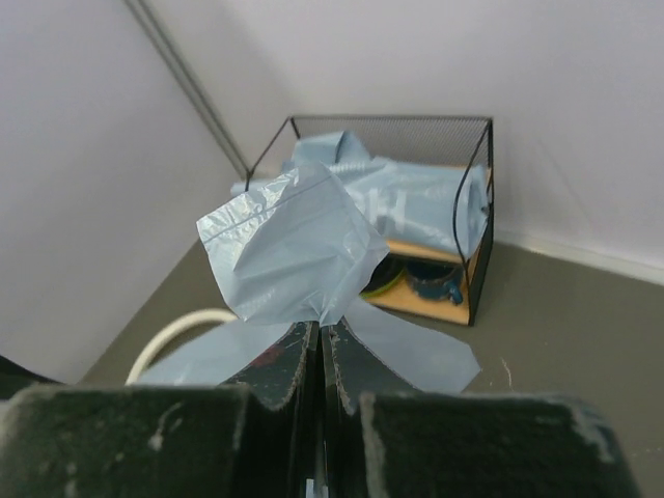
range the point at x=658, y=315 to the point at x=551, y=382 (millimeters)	169
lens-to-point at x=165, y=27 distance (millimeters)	738
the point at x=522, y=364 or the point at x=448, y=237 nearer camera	point at x=448, y=237
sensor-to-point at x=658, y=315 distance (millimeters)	529
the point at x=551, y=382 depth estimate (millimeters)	521
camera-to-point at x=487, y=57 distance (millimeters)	471
